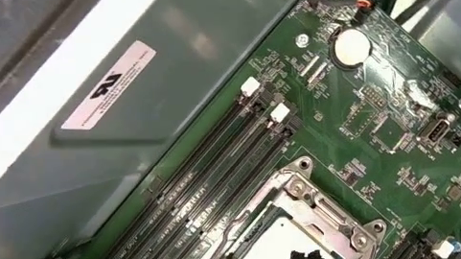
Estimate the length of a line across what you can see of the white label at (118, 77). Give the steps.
Physical span: about 3.1 cm
Edges: (74, 130), (146, 45)
Apparent span = sqrt((146 - 74)^2 + (130 - 45)^2) = 111 px
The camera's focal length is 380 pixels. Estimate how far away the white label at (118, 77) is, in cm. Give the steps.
Distance from the camera = focal length * physical span / apparent span = 380 * 3.1 / 111 = 10.6 cm
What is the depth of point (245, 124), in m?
0.213
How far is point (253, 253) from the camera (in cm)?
21.0
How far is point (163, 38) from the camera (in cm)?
11.0
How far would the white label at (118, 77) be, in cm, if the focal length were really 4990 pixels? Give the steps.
Distance from the camera = focal length * physical span / apparent span = 4990 * 3.1 / 111 = 139.4 cm
